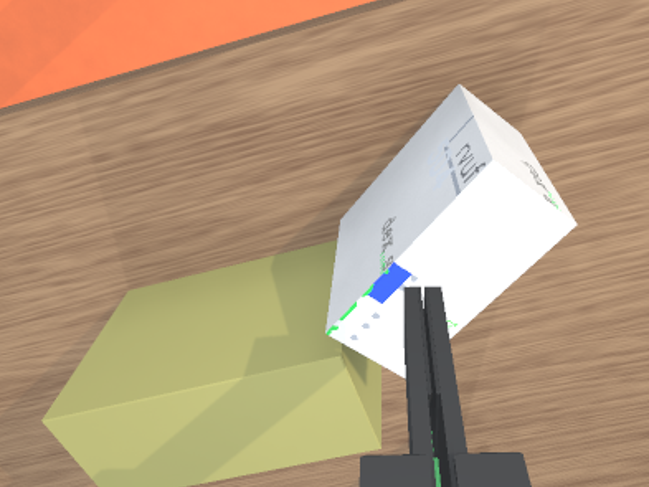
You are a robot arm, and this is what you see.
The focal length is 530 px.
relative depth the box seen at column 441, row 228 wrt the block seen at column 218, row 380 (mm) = -50
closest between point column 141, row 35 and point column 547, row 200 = point column 547, row 200
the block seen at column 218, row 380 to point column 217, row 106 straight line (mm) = 122
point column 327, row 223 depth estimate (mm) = 281
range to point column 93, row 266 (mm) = 311
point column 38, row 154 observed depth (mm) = 275
